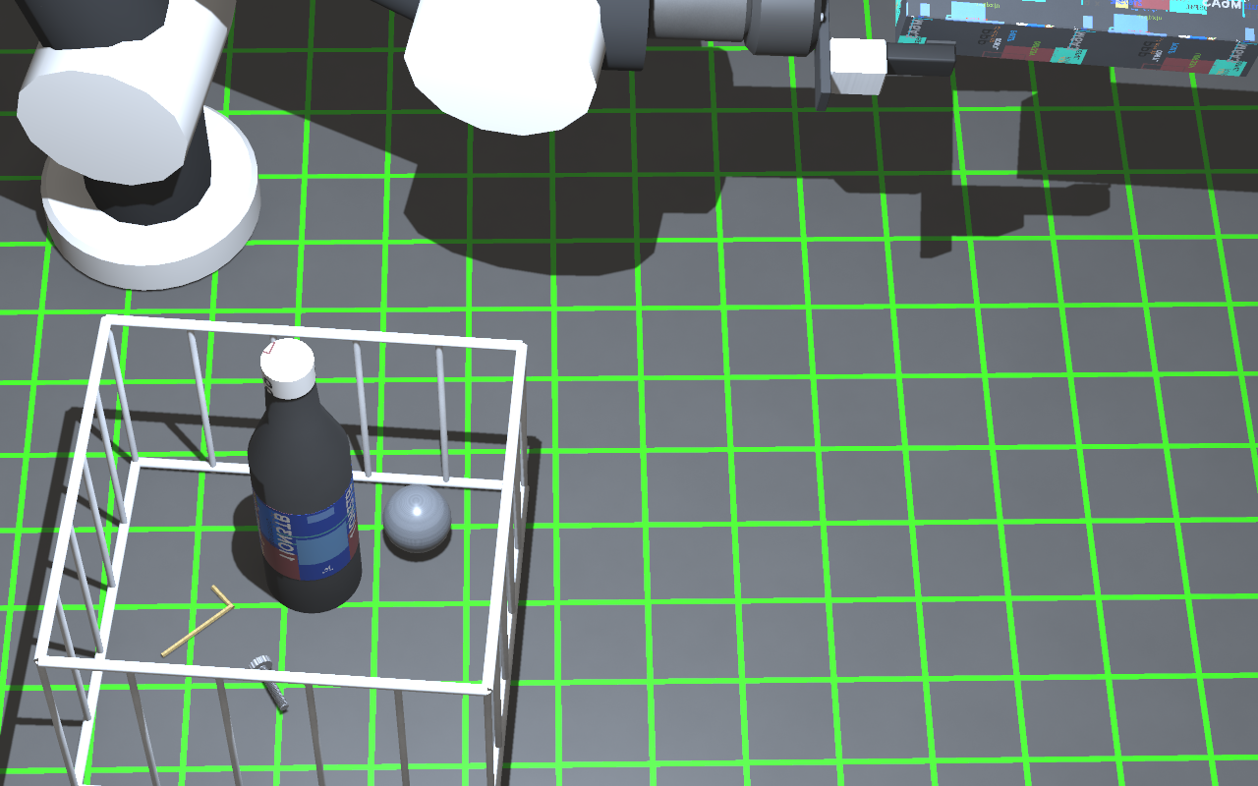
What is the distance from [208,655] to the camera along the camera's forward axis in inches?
73.88

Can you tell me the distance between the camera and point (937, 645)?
6.203 ft

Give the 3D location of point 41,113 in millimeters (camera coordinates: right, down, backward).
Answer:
(-365, -174, -1907)

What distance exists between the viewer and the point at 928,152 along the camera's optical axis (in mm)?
2110

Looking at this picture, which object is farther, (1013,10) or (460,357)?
(460,357)

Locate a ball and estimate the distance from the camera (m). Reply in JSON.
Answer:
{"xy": [417, 518], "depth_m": 1.888}

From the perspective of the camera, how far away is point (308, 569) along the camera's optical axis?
6.073 ft

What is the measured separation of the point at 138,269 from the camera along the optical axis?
2007mm

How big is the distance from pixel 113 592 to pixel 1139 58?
0.700 m

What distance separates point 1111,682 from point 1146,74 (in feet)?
1.611

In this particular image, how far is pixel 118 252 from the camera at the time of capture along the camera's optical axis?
6.575ft

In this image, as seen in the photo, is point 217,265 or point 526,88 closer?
point 526,88

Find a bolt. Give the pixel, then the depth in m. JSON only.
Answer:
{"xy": [272, 688], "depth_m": 1.854}

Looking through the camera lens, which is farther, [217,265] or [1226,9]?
[217,265]

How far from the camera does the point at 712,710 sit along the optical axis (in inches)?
73.31

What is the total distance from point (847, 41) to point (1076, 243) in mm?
390

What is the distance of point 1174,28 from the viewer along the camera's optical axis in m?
1.745

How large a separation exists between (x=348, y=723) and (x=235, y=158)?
41.8 cm

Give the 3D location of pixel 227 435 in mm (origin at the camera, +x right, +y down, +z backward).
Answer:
(-258, 27, -1967)
